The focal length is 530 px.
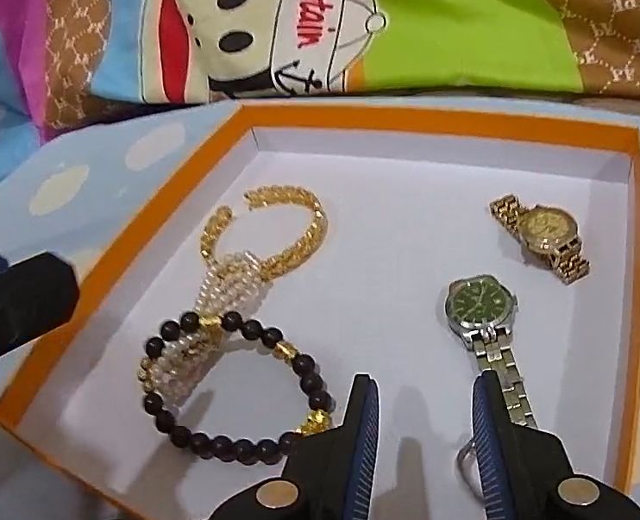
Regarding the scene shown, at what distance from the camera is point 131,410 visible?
7.72 inches

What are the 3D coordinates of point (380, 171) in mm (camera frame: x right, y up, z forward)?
(29, 44, 261)

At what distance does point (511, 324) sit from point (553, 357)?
0.062 feet

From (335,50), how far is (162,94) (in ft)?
0.525

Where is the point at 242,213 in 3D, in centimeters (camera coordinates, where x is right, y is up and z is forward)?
(-3.8, 2.2, 26.0)

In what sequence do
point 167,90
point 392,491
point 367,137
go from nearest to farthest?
1. point 392,491
2. point 367,137
3. point 167,90

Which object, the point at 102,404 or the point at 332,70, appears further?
the point at 332,70

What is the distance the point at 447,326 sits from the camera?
188mm

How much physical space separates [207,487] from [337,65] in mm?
305

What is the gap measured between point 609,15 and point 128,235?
0.318m

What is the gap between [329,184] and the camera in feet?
0.867

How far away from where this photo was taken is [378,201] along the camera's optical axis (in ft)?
0.807

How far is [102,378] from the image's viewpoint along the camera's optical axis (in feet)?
0.695

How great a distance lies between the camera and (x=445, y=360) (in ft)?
0.581

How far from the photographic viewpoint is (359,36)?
37.8 centimetres

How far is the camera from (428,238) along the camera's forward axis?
22.2 cm

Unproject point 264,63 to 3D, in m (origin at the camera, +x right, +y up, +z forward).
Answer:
(-0.046, 0.147, 0.385)

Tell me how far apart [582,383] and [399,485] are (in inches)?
2.66

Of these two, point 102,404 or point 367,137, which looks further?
point 367,137

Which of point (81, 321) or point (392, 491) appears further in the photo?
point (81, 321)

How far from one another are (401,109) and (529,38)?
0.160 metres

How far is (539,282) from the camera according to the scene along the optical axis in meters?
0.189

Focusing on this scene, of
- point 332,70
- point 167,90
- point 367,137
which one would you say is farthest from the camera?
point 167,90
